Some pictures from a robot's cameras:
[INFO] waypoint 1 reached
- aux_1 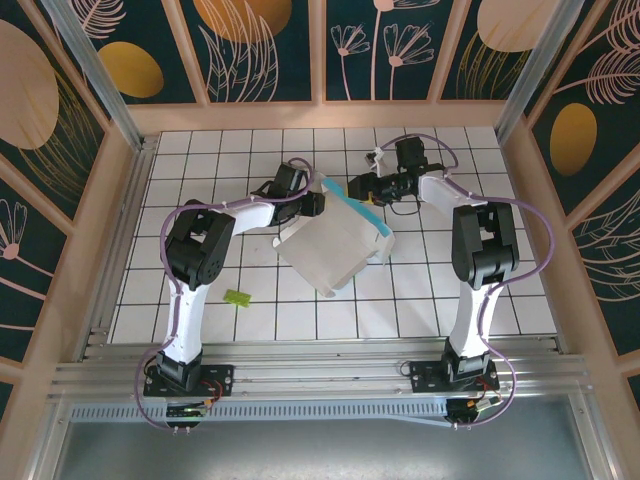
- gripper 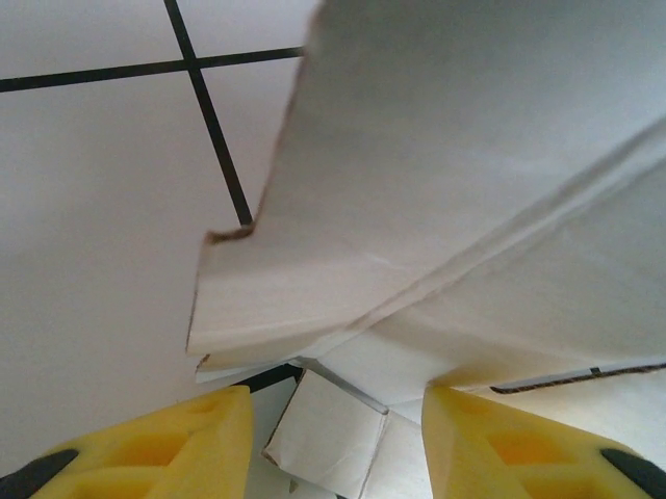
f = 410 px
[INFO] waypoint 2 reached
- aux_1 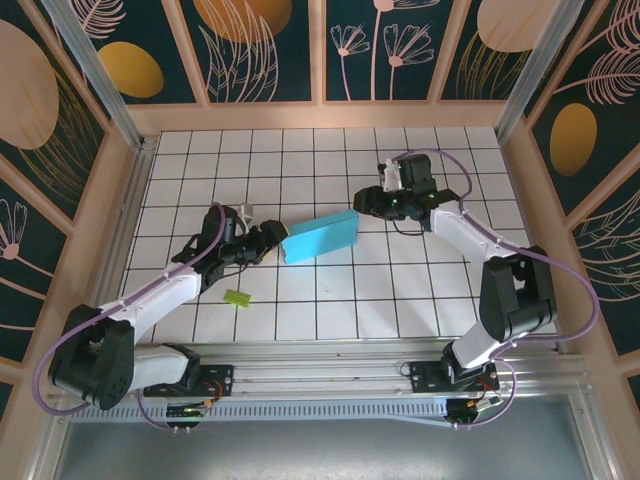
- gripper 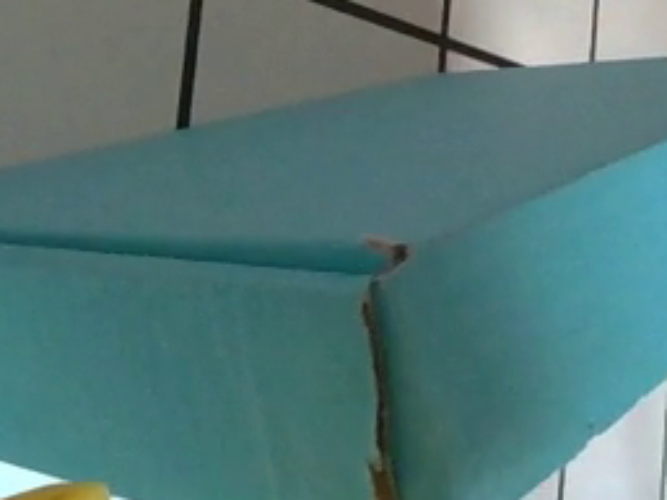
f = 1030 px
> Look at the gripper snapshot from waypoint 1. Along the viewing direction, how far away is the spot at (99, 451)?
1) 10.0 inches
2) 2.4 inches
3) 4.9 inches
2)
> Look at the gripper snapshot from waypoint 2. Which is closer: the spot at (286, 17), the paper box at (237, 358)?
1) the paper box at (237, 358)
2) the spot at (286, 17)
1)
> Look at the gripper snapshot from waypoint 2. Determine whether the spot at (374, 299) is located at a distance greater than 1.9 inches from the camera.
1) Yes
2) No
1)
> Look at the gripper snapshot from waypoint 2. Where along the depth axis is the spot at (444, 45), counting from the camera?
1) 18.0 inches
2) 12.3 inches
2)
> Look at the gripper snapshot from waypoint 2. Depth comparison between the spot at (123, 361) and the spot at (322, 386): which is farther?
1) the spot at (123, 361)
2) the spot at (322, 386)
1)
